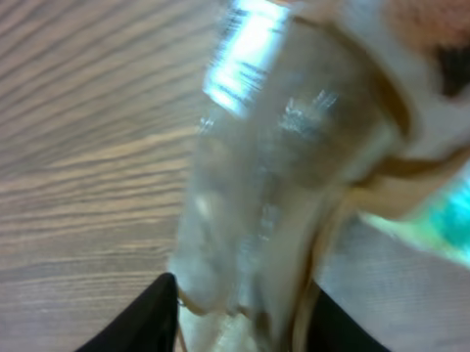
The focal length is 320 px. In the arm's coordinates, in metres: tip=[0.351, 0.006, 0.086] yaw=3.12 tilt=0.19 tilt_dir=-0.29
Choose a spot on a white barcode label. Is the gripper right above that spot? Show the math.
White barcode label: at (255, 24)
Spot straight below the gripper: (269, 176)
Gap right in the picture ≈ -0.010 m
Gap up in the picture ≈ 0.078 m
Picture right, in the arm's axes = (cos(yaw), sin(yaw)) = (cos(3.12), sin(3.12)) = (-1.000, 0.022)
Picture up, in the arm's axes = (-sin(yaw), cos(yaw)) = (-0.022, -1.000)
Move = gap right × picture right + gap up × picture up = -0.010 × (-1.000, 0.022) + 0.078 × (-0.022, -1.000) = (0.008, -0.078) m
Target = tip + move = (0.351, 0.006) + (0.008, -0.078) = (0.359, -0.072) m
Distance to move = √(0.008² + (-0.078)²) = 0.078 m
Lined up (within 0.02 m)? 0.078 ≥ 0.02, so no
